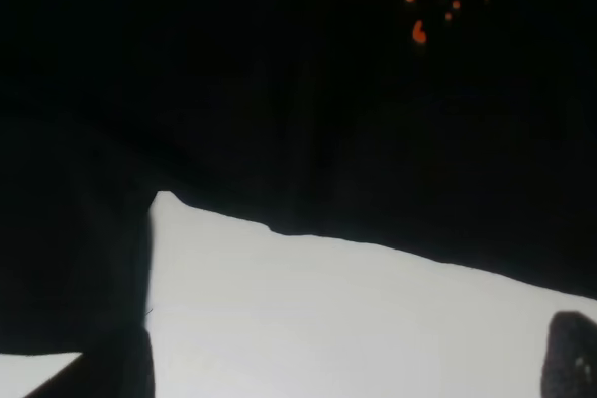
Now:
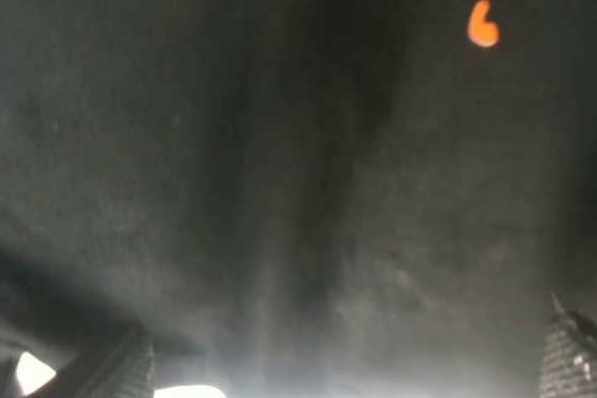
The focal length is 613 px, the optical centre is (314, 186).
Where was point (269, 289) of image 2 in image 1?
[298, 165]
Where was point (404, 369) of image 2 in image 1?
[371, 220]
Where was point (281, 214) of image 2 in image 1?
[309, 121]
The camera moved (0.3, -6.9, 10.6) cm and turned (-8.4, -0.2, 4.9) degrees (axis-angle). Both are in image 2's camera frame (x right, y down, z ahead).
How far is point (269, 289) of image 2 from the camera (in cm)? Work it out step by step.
In image 1: (298, 165)
Lens distortion: small
Without the rotation = (298, 165) rotated by (8.4, 0.2, -4.9) degrees = (294, 75)
Parallax in y = 75 - 289 = -214 px
Pixels from centre = 75 - 186 = -111 px
Depth = (focal length · move down - pixels from centre · move ahead) / parallax = (613 · (-6.9) - (-111) · 10.6) / (-214) = (-4229.7 - (-1176.6)) / (-214) = -3053.1 / (-214) = 14.3 cm
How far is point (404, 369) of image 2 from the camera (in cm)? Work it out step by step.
In image 1: (371, 220)
Lens distortion: small
Without the rotation = (371, 220) rotated by (8.4, 0.2, -4.9) degrees = (372, 125)
Parallax in y = 125 - 369 = -244 px
Pixels from centre = 125 - 186 = -61 px
Depth = (focal length · move down - pixels from centre · move ahead) / parallax = (613 · (-6.9) - (-61) · 10.6) / (-244) = (-4229.7 - (-646.6)) / (-244) = -3583.1 / (-244) = 14.7 cm
